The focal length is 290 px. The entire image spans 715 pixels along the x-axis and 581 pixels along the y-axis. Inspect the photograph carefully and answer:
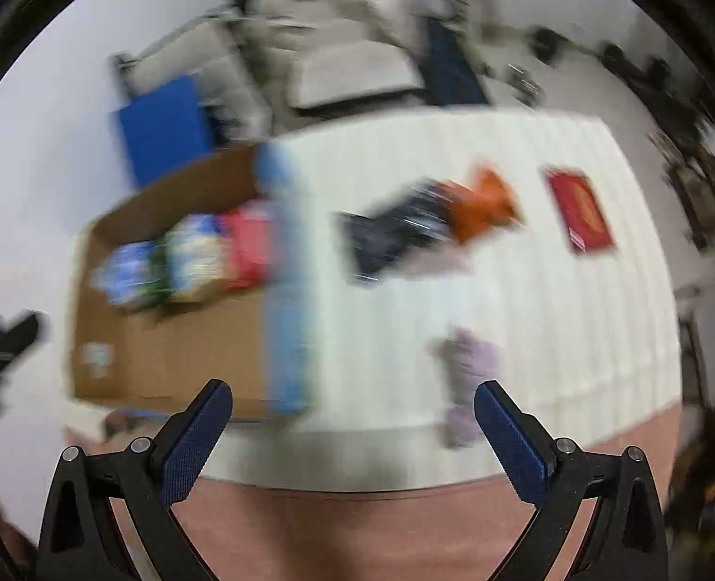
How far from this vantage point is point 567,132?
0.30m

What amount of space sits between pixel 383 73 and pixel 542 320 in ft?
2.94

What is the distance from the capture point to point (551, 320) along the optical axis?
257 millimetres

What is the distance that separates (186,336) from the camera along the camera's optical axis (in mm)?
314

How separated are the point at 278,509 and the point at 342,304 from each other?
0.819 ft

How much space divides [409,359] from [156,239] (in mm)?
370

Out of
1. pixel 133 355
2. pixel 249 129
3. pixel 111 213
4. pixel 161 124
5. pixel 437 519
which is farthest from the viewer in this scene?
pixel 249 129

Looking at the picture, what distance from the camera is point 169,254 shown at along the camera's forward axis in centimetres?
30.3

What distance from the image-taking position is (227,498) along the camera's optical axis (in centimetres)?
26.6

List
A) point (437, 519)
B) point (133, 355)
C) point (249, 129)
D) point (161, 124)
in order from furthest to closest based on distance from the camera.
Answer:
point (249, 129)
point (161, 124)
point (133, 355)
point (437, 519)

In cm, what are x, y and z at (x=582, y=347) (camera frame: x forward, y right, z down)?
(24.3, 24.5, 6.0)

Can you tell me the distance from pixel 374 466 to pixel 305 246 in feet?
0.81

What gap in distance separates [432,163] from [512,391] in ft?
0.88

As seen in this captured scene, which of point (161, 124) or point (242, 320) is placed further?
point (161, 124)

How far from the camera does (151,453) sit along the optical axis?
0.06 metres

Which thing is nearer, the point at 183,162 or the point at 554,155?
the point at 554,155

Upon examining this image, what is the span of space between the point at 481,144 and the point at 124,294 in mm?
519

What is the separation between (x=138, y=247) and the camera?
1.097ft

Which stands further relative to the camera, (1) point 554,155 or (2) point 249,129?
(2) point 249,129

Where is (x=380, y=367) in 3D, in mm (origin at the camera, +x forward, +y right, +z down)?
(278, 23, 75)

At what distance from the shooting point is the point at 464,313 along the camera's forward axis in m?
0.28

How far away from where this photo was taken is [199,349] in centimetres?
30.7

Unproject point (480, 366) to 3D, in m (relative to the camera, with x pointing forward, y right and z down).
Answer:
(0.232, 0.107, 0.065)
